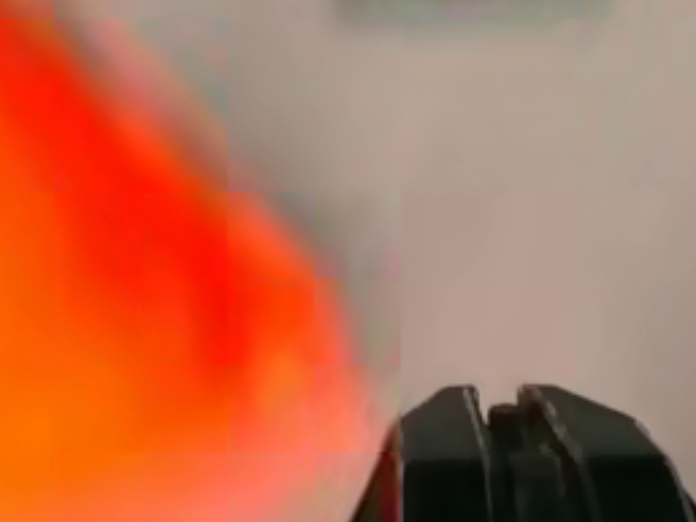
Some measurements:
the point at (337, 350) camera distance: 0.266 m
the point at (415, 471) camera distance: 0.075 m
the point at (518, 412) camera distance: 0.091 m
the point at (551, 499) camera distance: 0.072 m
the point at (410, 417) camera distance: 0.087 m
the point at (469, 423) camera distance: 0.083 m
